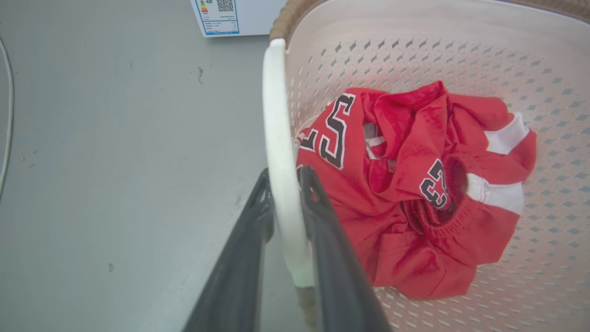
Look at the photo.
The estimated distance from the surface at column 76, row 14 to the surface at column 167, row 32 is 24.7 cm.
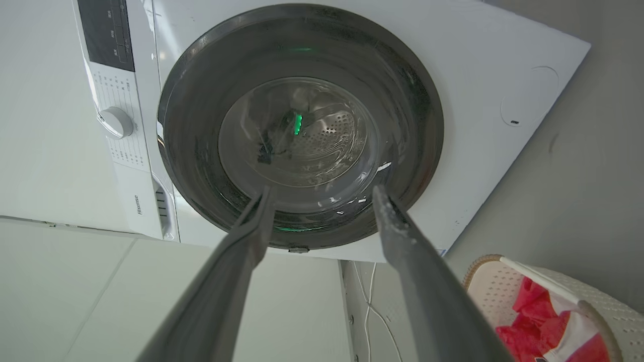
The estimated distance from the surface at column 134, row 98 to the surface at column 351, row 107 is 36.6 cm.
